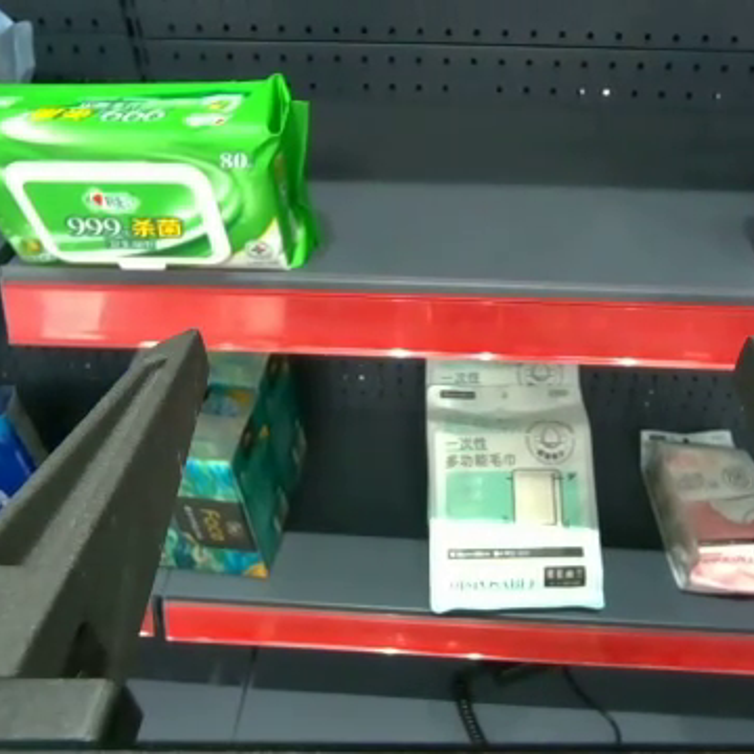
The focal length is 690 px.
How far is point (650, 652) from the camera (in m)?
0.690
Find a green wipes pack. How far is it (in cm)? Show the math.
Pixel: (139, 176)
Edges: (118, 83), (122, 268)
Span in the image = sqrt((122 - 118)^2 + (268 - 83)^2) = 185 px
True span ≈ 10.6 cm
Distance = focal length * true span / span in the image = 690 * 10.6 / 185 = 39.5 cm
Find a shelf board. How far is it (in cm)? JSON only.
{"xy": [344, 595], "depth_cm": 71.0}
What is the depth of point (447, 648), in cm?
69.7
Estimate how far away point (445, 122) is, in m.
0.610
